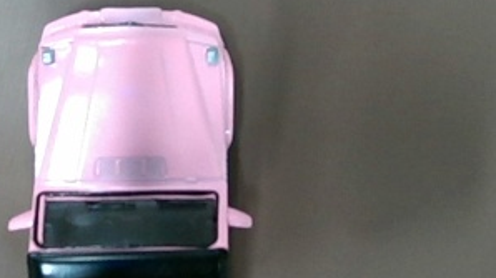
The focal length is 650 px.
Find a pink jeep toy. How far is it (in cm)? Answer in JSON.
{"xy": [128, 84], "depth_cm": 15.0}
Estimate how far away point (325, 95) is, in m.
0.18
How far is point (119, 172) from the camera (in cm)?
14.9
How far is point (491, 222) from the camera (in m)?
0.19
